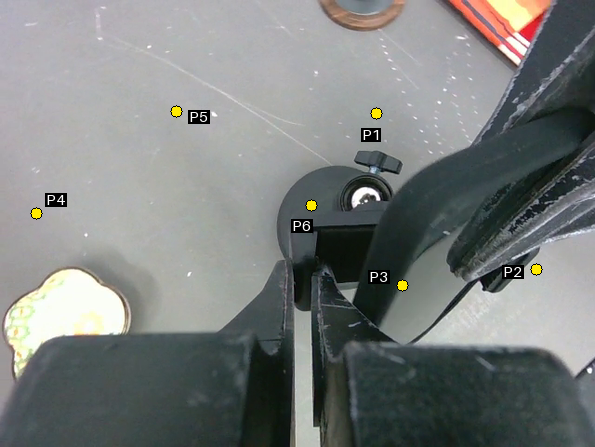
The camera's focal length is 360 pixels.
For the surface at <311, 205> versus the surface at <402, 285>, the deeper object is the surface at <311, 205>.
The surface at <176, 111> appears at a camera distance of 37 cm.
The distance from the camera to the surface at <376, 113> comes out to 37 cm.
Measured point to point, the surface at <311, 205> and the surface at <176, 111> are 17 cm apart.
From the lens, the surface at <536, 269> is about 34 cm away.
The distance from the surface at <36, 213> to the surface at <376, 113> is 35 cm.
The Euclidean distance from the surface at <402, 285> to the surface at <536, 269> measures 31 cm.
